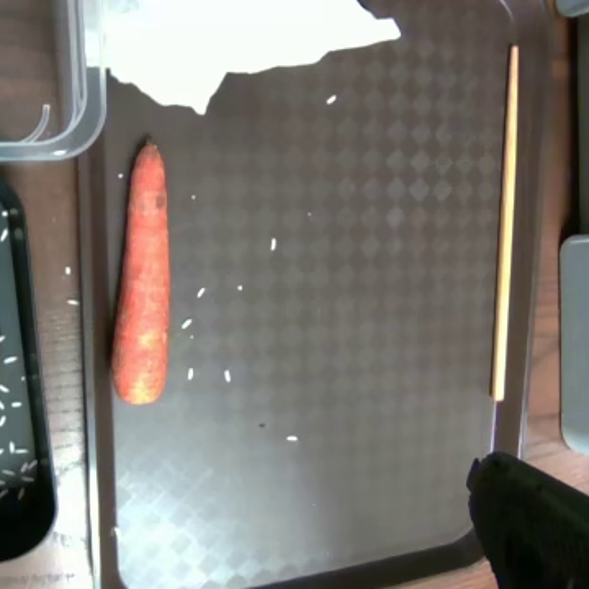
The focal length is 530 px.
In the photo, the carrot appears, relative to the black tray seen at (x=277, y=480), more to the left.
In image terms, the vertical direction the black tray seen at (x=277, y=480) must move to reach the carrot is up.
